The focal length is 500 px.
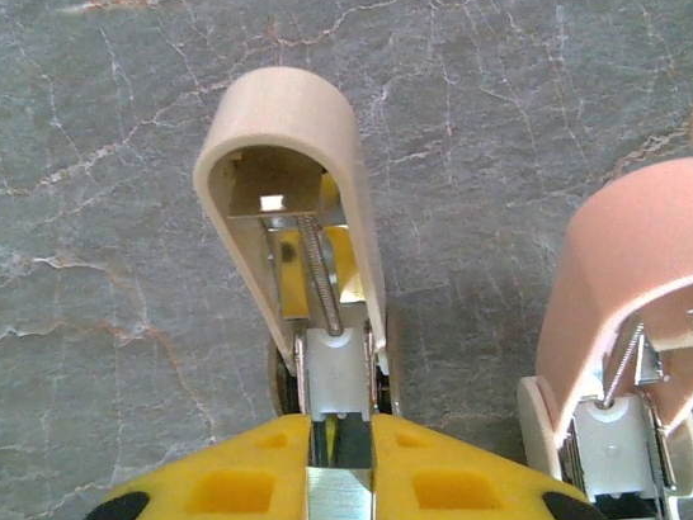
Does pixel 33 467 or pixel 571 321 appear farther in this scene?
pixel 33 467

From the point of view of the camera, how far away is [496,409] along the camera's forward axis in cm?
11.9

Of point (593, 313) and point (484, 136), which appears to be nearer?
point (593, 313)

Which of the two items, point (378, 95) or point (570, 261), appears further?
point (378, 95)

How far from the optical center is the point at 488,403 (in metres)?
0.12

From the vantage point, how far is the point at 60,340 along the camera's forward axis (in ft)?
0.46

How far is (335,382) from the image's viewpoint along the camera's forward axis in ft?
0.34

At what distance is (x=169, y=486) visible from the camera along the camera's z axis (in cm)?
6.6

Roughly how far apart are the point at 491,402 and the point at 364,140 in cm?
7.4

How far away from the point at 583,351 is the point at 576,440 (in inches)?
1.48

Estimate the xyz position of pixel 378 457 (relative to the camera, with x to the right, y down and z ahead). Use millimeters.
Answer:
(5, 29, 74)

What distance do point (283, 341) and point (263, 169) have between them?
0.04 m

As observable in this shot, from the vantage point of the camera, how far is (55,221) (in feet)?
0.47

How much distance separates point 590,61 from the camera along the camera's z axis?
0.12 m

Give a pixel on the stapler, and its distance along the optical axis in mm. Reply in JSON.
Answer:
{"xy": [295, 195], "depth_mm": 67}

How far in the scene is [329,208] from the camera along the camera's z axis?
0.231ft

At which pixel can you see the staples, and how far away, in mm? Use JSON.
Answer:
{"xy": [339, 514], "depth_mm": 104}

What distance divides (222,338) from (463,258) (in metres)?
0.07

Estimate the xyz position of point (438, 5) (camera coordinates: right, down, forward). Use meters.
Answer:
(0.025, -0.069, 0.132)
